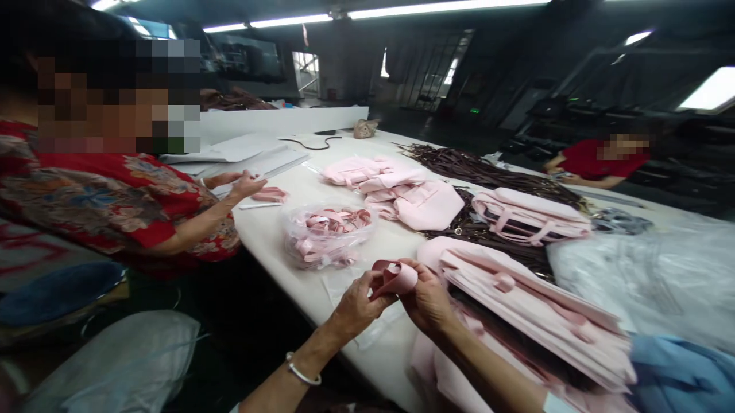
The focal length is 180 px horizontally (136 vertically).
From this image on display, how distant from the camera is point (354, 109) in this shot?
176.8cm

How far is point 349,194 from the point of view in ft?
2.923

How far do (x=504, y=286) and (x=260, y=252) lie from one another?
697mm

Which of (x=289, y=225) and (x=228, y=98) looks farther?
(x=228, y=98)

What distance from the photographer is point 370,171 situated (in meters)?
0.982

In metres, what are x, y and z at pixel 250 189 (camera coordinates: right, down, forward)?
(-0.354, -0.041, 0.555)

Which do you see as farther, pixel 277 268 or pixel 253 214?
pixel 253 214

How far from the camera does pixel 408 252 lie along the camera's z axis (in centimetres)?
61.9

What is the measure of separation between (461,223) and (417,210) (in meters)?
0.208

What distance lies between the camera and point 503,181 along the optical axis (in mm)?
1087

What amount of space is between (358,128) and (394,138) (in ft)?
1.425

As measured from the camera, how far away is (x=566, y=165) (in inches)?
61.97

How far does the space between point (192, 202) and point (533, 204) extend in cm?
109.5

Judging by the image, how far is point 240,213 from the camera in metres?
0.759

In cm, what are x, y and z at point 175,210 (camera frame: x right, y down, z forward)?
(-45.9, 3.7, 43.1)

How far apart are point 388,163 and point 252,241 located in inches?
36.11

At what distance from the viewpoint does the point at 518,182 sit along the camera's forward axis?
3.508 ft

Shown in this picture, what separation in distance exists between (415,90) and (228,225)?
8696 millimetres

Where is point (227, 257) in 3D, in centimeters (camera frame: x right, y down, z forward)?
(-46.8, 26.5, 60.9)

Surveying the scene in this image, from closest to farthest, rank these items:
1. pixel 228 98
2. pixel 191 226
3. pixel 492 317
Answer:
1. pixel 492 317
2. pixel 191 226
3. pixel 228 98

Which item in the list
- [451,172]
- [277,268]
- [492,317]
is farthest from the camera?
[451,172]

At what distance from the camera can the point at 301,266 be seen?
553mm

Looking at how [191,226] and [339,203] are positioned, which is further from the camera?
[339,203]
